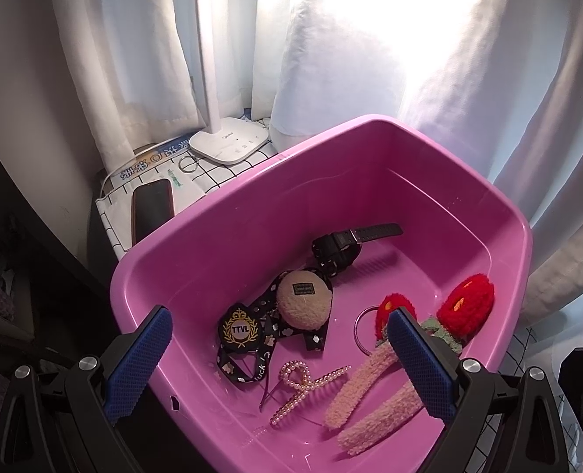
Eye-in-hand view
Where in the image do you see the black printed ribbon, and how far from the camera (in inches)?
Answer:
267,333, 12 inches
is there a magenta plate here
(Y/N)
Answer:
N.
Locate a pink tub with one point.
Answer:
368,132
Who's farther from the camera here, the spot at 156,157 or the spot at 350,39? Use a full sentence.
Answer:
Of the spot at 156,157 and the spot at 350,39, the one with the larger depth is the spot at 156,157.
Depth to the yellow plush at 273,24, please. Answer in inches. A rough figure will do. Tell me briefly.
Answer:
There isn't a yellow plush in this view.
